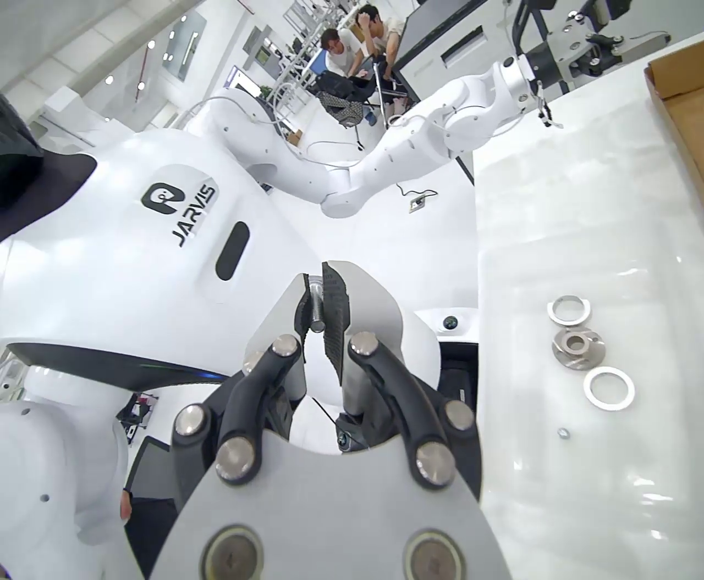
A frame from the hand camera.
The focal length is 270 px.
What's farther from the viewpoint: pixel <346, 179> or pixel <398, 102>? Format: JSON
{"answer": "pixel <398, 102>"}
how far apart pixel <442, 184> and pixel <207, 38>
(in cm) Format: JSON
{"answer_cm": 593}
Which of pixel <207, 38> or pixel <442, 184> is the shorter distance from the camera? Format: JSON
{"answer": "pixel <442, 184>"}
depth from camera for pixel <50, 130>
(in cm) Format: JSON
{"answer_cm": 320}
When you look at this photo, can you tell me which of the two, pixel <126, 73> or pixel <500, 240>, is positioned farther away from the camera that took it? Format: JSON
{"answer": "pixel <126, 73>"}
